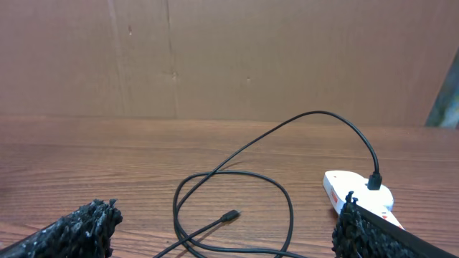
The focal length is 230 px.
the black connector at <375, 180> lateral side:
right
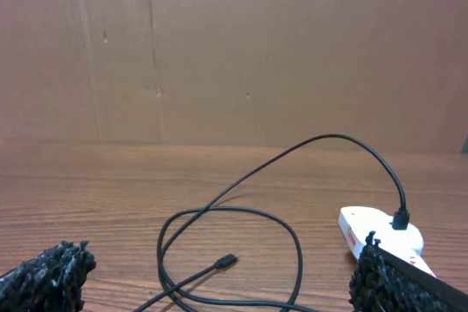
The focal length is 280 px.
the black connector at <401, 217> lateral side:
right
